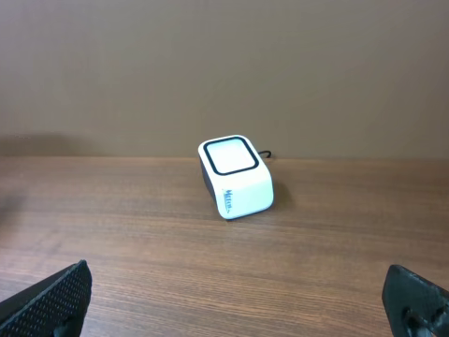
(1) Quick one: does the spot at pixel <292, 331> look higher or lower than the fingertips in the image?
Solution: Lower.
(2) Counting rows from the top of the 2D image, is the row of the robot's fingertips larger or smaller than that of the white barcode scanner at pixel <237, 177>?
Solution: Larger.
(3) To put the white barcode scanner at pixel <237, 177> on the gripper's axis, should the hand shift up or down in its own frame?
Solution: Down.
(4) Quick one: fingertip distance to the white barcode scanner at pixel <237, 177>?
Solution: Approximately 35.0 cm.
